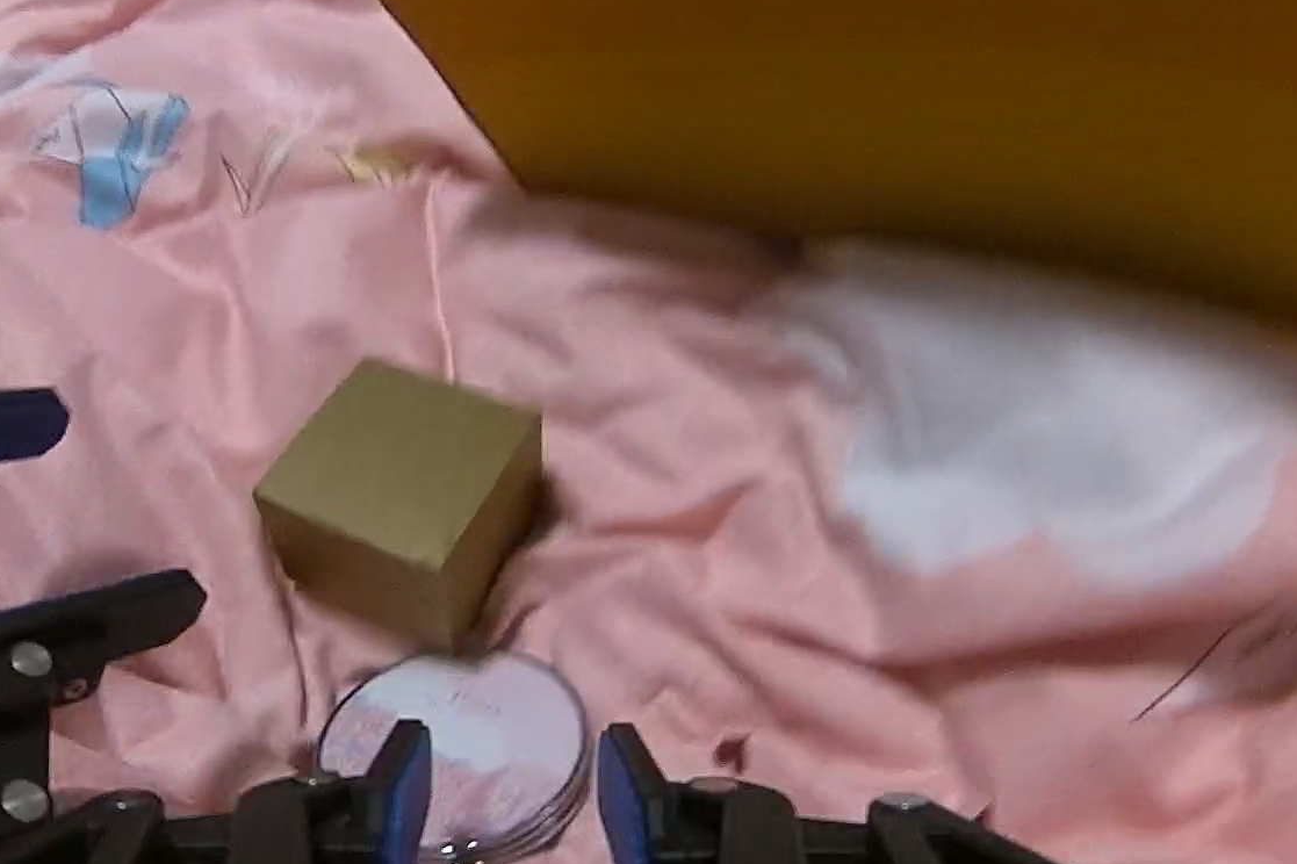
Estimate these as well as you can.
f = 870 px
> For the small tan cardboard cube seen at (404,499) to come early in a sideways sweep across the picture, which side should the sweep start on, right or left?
left
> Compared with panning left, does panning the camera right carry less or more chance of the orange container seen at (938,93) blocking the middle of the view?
more
